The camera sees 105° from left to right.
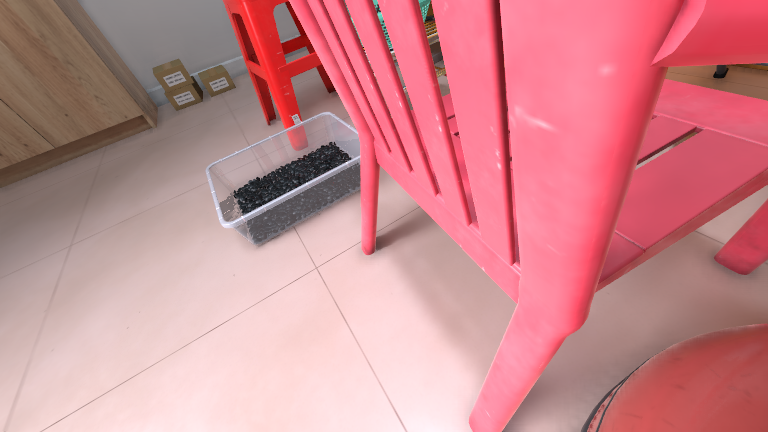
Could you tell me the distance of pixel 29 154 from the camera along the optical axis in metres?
1.340

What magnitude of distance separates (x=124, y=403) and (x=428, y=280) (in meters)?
0.587

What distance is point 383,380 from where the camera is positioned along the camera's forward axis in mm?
466

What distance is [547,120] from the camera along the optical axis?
0.108m

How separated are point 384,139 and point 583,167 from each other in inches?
12.87

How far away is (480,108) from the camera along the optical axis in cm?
15.8

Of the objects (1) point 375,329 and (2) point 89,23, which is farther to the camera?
(2) point 89,23

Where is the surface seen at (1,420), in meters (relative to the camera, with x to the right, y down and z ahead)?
(-0.710, 0.380, 0.549)

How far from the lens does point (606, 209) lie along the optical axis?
122 millimetres

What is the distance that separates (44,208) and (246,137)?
79.9 cm

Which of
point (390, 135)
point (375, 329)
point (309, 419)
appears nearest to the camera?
point (390, 135)

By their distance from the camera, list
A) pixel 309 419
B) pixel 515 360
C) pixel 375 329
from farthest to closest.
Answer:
pixel 375 329 > pixel 309 419 > pixel 515 360

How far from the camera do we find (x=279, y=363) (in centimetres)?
51.9

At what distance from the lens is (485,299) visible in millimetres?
526

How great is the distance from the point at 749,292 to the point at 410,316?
0.518 m

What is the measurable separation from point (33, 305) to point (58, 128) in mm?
1037

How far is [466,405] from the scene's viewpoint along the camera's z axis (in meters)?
0.421

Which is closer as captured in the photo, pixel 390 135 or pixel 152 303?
pixel 390 135

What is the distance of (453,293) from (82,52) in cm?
179.2

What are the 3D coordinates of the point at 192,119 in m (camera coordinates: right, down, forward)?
(-0.984, -0.496, 1.519)

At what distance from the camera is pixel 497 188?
0.196m

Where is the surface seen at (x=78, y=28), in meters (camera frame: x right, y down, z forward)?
(-1.282, -0.787, 1.241)

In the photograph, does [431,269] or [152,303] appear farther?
[152,303]
